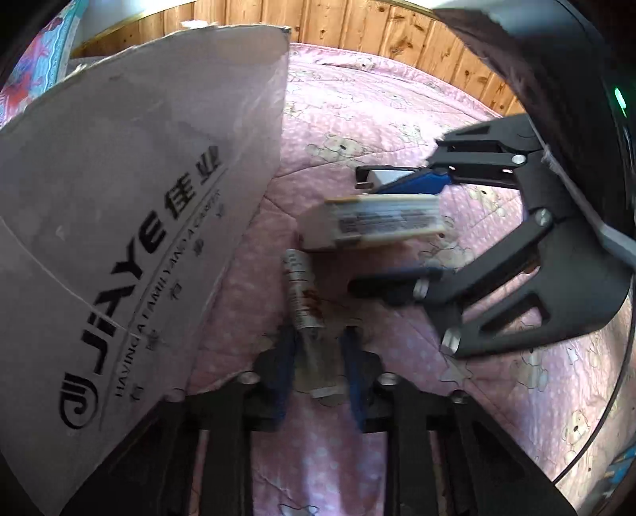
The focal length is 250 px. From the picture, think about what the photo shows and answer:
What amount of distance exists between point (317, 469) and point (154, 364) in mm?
88

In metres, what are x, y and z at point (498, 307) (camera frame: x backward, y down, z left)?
(-0.069, 0.014, -0.065)

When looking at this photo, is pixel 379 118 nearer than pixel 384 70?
Yes

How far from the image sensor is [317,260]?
15.1cm

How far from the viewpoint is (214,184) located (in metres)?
0.092

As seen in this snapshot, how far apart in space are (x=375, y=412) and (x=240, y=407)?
1.71 inches

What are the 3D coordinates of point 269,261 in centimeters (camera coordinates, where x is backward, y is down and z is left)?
(-14.6, -0.5, 2.9)

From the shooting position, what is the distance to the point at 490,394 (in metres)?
0.115

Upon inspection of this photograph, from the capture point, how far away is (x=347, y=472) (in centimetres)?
8.8

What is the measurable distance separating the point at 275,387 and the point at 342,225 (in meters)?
0.077

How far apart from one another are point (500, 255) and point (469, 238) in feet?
0.419

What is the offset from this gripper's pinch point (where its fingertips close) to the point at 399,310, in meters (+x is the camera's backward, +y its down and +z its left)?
(-0.010, -0.010, -0.049)

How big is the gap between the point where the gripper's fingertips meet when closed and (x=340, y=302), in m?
0.022

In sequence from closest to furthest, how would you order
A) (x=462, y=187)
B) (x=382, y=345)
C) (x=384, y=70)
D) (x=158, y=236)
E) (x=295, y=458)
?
(x=158, y=236) < (x=295, y=458) < (x=382, y=345) < (x=462, y=187) < (x=384, y=70)

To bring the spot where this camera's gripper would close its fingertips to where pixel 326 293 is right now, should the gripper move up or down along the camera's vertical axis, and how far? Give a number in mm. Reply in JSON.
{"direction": "up", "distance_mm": 21}

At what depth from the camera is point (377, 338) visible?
0.420 ft

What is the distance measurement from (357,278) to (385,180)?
0.089 m

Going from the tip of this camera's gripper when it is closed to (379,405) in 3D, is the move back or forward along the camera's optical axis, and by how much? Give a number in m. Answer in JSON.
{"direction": "back", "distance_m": 0.059}

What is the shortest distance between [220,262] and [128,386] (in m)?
0.080

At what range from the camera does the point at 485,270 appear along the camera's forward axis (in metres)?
0.079

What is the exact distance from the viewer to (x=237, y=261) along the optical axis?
0.470 ft

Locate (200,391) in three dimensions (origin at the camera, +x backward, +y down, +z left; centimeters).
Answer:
(-10.2, 6.2, 5.9)

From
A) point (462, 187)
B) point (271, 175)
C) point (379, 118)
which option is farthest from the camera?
point (379, 118)

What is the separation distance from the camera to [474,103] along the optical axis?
40.6 centimetres

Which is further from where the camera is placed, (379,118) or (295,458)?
(379,118)

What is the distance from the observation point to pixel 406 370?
12.0 cm

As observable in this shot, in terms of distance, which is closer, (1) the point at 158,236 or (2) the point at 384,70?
(1) the point at 158,236
